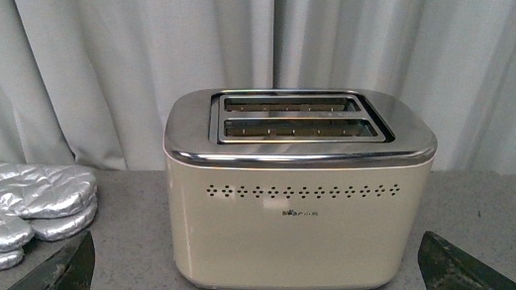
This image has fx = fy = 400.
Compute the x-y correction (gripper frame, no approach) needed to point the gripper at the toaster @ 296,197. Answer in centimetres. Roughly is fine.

Right by 6 cm, then down by 14 cm.

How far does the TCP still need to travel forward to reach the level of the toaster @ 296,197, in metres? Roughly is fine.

About 0.20 m.

